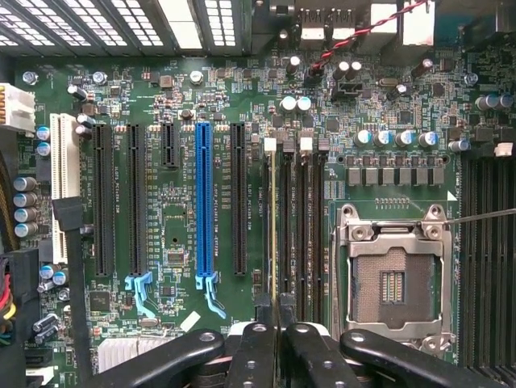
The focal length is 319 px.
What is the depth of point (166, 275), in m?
0.195
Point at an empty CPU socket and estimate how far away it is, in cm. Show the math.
Pixel: (392, 279)
Opposite edges: (347, 273), (450, 273)
Size in the image = 450 - 347 = 103 px
Real size ~ 6.5 cm
Depth = focal length * real size / size in the image = 319 * 6.5 / 103 = 20.1 cm
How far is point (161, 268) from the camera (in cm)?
19.5
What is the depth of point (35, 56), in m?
0.189
